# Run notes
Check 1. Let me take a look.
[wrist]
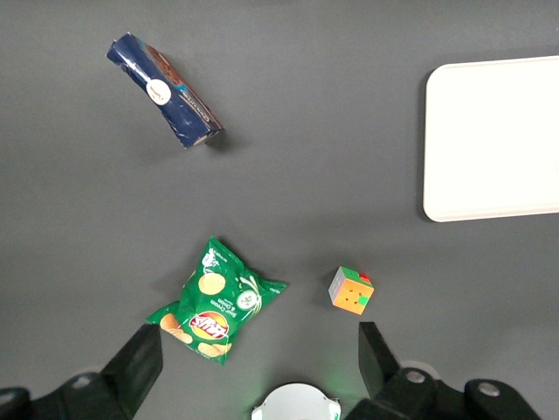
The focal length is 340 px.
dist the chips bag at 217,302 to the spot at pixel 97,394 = 0.469 meters.
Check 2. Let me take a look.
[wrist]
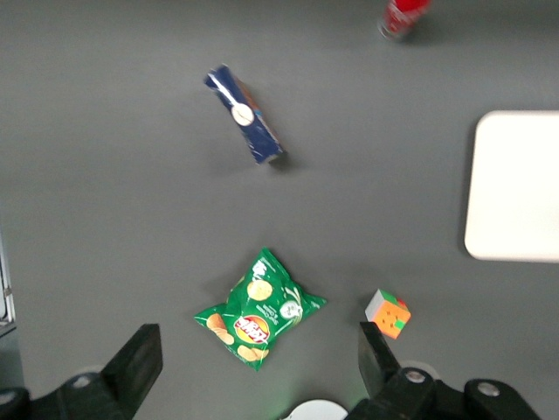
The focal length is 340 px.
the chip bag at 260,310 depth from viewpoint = 0.594 meters.
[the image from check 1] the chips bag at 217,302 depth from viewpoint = 0.554 meters.
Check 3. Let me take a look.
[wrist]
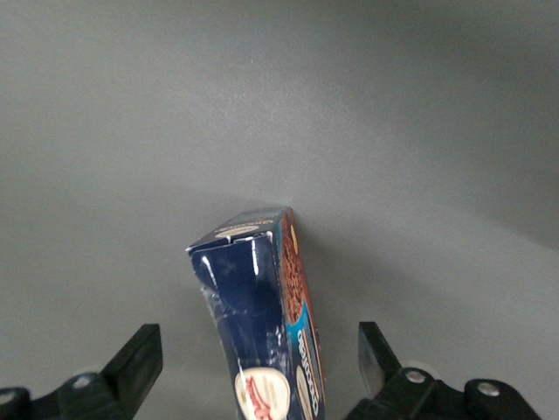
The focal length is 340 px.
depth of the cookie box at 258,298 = 0.124 meters.
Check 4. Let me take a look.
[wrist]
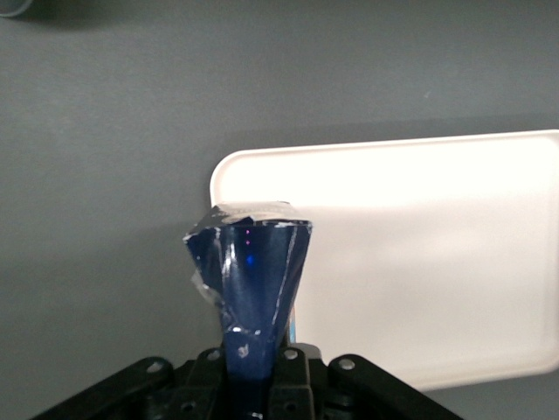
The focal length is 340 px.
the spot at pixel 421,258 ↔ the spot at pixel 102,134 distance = 0.289 meters.
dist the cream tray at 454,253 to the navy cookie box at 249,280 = 0.266 meters.
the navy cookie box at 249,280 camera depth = 0.107 meters.
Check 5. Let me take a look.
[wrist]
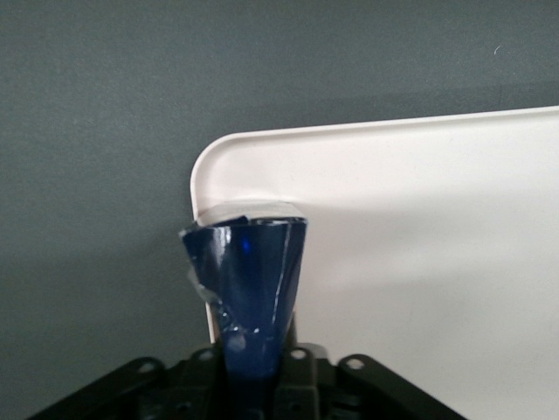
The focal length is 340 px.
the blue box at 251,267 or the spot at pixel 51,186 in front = The blue box at 251,267.
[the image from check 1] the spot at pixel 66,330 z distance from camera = 0.628 meters.
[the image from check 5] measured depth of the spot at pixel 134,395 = 0.101 meters.
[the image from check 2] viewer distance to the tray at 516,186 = 0.580 meters.
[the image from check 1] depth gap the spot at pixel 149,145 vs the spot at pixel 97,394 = 0.443 meters.
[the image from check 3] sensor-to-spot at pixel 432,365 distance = 0.249 meters.
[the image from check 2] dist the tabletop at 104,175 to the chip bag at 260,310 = 0.372 meters.
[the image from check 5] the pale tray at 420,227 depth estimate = 0.174 meters.
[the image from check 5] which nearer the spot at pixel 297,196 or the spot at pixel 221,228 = The spot at pixel 221,228.
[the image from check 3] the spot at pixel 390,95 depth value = 0.242 meters.
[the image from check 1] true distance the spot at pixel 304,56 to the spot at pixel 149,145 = 0.278 meters.
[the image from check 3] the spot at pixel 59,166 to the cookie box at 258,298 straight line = 0.216 meters.
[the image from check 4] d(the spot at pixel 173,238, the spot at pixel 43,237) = 0.101 meters.
